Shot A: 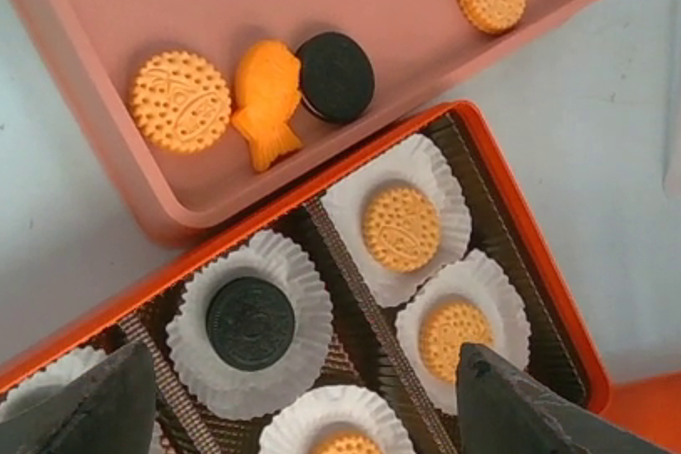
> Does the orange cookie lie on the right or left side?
Left
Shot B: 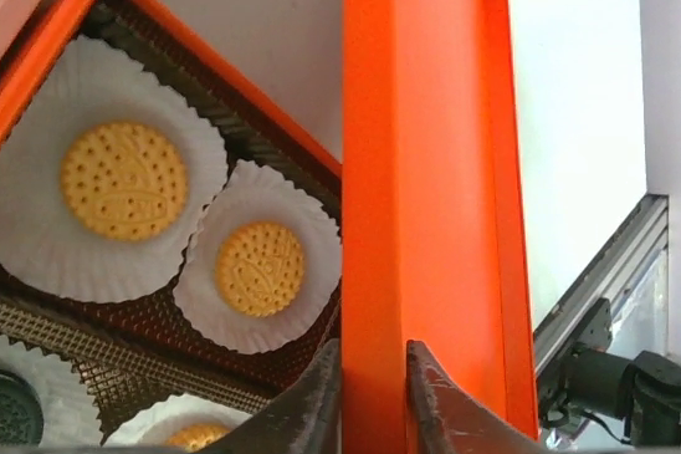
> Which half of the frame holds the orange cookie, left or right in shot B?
Left
